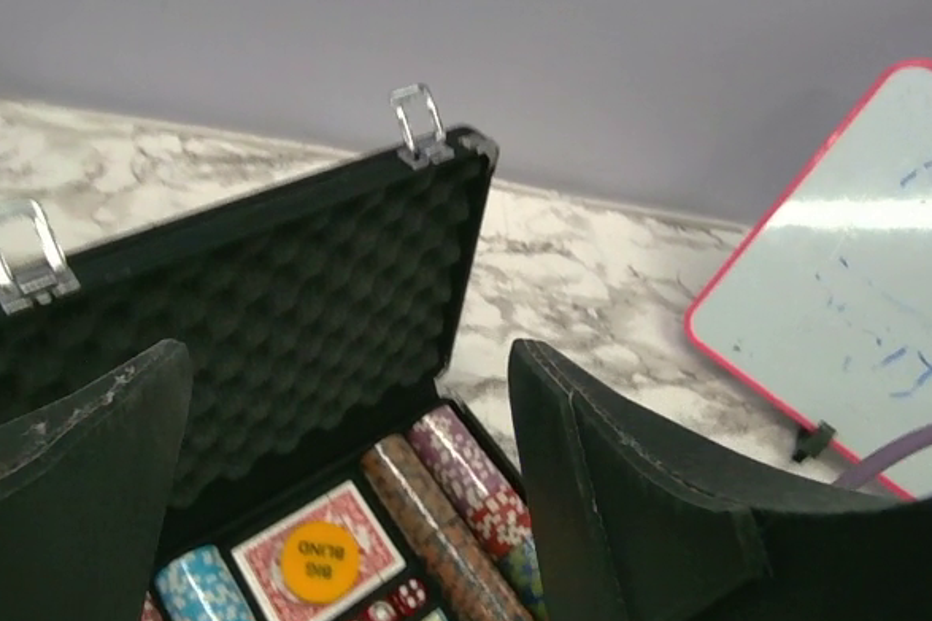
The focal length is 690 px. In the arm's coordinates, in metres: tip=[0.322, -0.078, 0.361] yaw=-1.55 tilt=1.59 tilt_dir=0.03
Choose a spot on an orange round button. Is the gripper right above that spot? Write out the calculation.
Orange round button: at (321, 553)
Spot straight below the gripper: below the image
Error right in the image ≈ 0.038 m
Error up in the image ≈ 0.063 m
Image right, in the arm's axes = (cos(yaw), sin(yaw)) = (cos(-1.55), sin(-1.55)) = (0.021, -1.000)
Image up, in the arm's axes = (-sin(yaw), cos(yaw)) = (1.000, 0.021)
Move = error right · image right + error up · image up = 0.038 · (0.021, -1.000) + 0.063 · (1.000, 0.021) = (0.064, -0.037) m
Goal = tip + move = (0.322, -0.078) + (0.064, -0.037) = (0.386, -0.115) m
Length of the move = √(0.064² + (-0.037)²) = 0.074 m
Lined up (within 0.02 m)? 0.074 ≥ 0.02, so no
